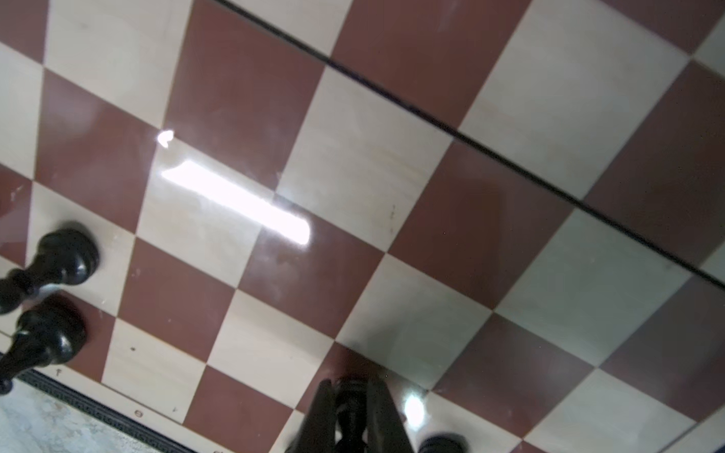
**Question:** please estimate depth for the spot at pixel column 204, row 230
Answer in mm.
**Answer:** About 91 mm.

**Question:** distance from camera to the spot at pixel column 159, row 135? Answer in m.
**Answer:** About 0.081 m.

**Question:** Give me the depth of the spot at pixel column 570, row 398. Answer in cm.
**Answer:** About 10.0 cm.

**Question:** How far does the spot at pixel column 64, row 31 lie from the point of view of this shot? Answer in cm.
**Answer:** About 7.3 cm.

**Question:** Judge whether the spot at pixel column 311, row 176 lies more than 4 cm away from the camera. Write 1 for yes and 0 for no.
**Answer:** 1

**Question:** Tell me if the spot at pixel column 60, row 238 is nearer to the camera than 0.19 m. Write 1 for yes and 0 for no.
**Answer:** 1

